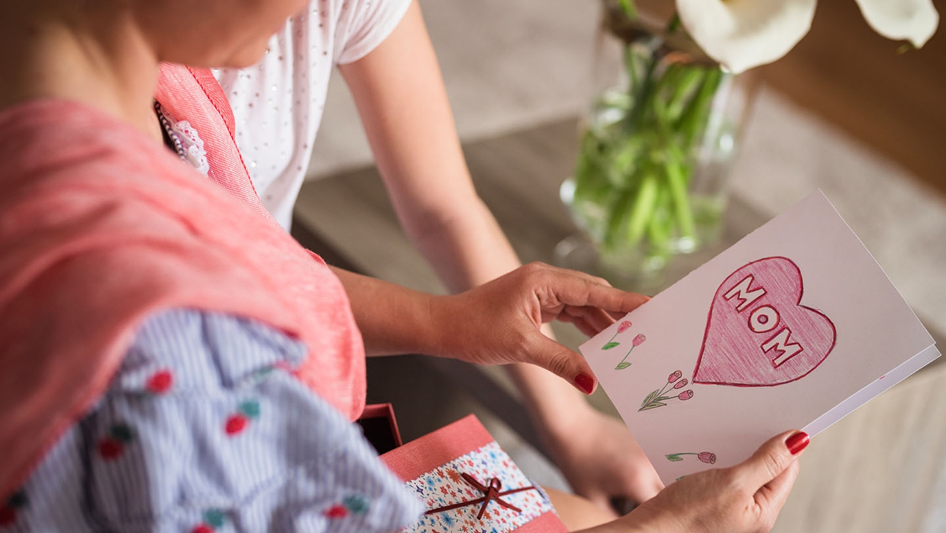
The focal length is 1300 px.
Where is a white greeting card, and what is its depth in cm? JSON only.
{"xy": [760, 345], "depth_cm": 80.9}
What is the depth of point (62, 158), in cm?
60.6
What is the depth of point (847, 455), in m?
1.139
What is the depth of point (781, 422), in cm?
78.4
